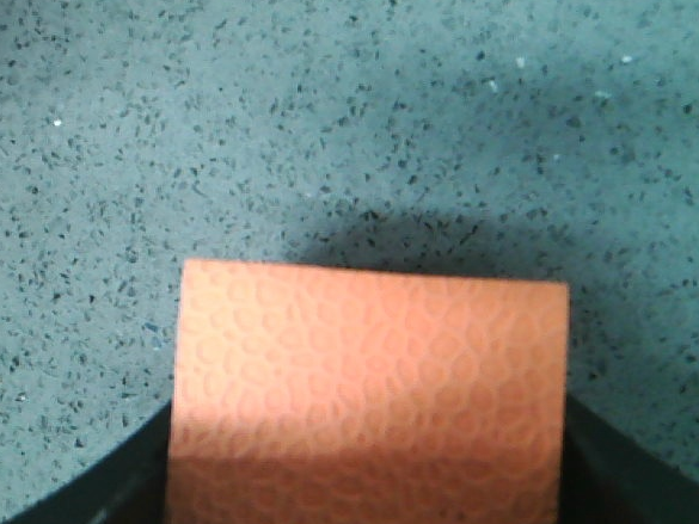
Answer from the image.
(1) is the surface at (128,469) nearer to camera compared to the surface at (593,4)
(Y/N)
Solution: Y
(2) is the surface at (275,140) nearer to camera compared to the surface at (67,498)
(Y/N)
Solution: N
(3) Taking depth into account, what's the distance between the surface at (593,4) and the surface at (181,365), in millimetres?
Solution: 143
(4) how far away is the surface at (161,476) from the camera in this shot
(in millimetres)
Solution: 82
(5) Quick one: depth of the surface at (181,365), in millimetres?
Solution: 87
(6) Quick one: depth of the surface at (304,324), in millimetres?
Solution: 86
